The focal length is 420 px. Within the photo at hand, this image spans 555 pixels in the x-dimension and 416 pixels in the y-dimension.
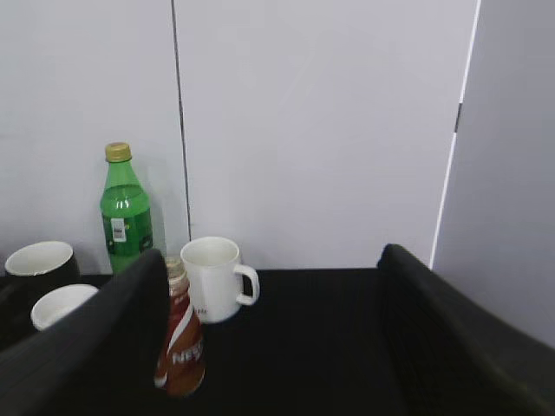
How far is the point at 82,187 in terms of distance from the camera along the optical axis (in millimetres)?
611

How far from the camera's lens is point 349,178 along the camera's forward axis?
621 millimetres

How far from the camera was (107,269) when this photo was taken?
2.217 ft

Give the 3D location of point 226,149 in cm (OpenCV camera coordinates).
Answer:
(-7.4, -6.0, 59.4)

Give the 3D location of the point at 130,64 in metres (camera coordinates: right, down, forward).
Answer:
(-0.187, -0.161, 0.539)

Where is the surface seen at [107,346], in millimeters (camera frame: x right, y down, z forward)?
(-31, 28, 77)

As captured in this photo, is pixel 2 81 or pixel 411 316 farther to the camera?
pixel 2 81

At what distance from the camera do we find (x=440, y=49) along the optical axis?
0.55 m

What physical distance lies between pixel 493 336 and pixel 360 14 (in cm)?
52.1

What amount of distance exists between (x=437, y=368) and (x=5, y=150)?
649 mm

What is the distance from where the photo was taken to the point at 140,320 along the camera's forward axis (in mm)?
93

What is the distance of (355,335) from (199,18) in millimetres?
421

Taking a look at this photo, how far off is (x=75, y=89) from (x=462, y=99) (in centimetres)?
51.3

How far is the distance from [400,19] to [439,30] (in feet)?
0.18

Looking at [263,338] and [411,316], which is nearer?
[411,316]

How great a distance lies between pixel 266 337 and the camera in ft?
1.61

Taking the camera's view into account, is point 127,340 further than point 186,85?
No

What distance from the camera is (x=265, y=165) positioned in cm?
60.8

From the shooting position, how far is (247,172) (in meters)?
0.61

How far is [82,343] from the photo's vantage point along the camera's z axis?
74 millimetres

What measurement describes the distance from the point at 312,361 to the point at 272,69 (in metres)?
0.36
